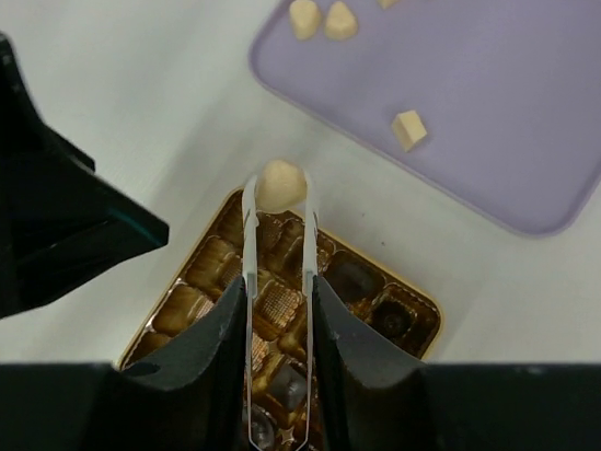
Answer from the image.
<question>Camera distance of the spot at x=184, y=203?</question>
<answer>It's 38.4 centimetres away.</answer>
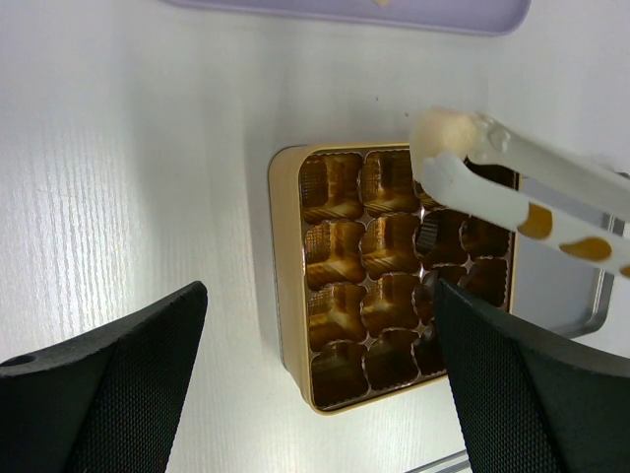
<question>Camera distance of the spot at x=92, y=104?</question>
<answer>It's 22.2 centimetres away.</answer>
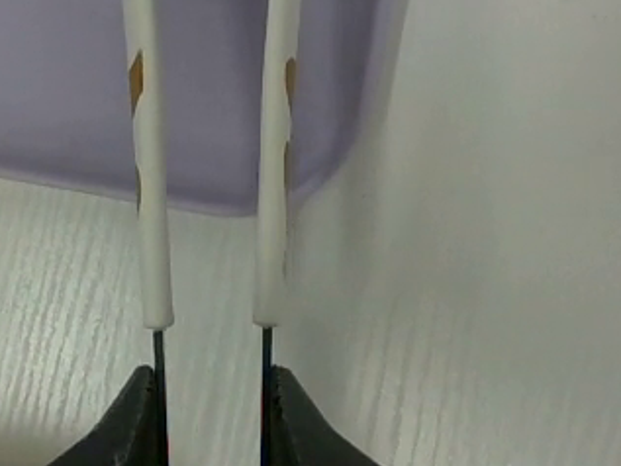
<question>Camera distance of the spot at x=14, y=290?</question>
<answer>It's 20.4 centimetres away.</answer>
